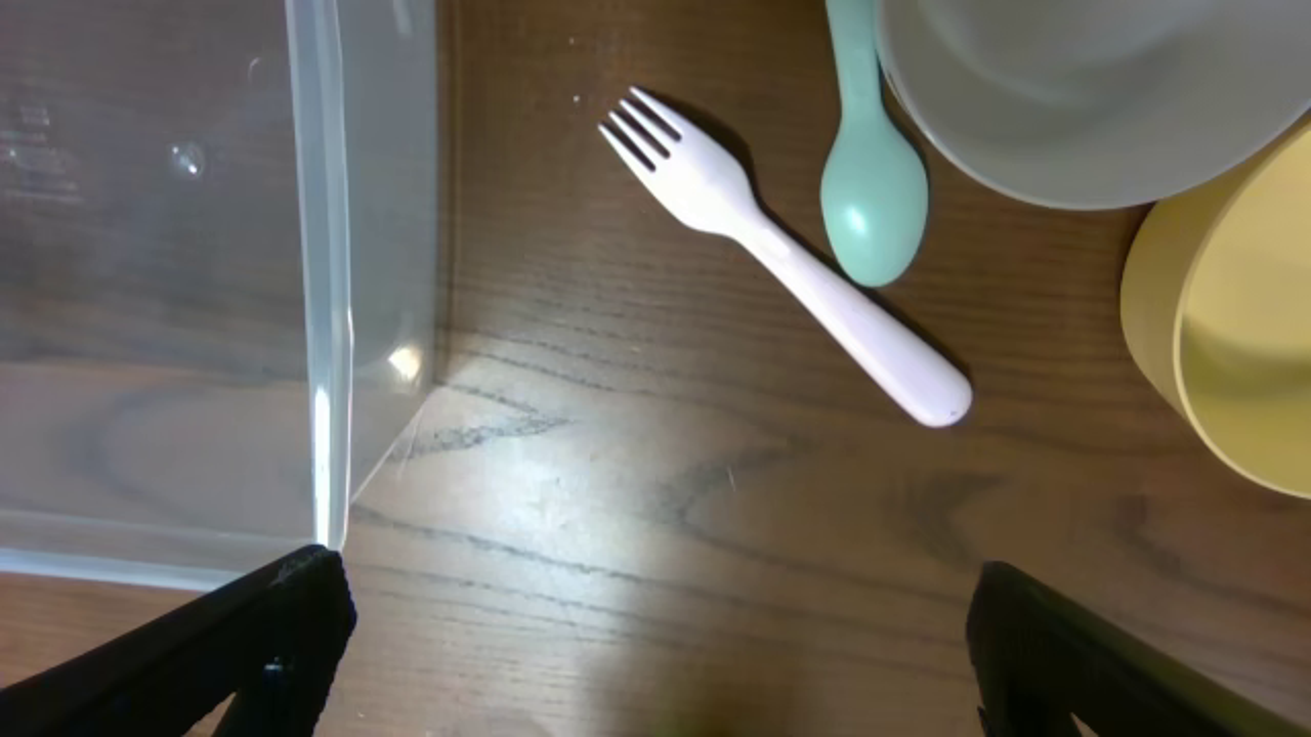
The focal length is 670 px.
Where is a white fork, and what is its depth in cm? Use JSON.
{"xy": [693, 177], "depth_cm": 21.0}
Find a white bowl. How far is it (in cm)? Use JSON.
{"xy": [1103, 150], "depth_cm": 18.6}
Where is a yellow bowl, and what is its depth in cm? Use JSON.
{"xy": [1254, 308], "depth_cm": 21.9}
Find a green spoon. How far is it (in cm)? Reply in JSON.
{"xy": [875, 185], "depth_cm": 20.9}
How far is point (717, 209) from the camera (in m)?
0.21
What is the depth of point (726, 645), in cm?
27.7
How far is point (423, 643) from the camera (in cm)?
28.5
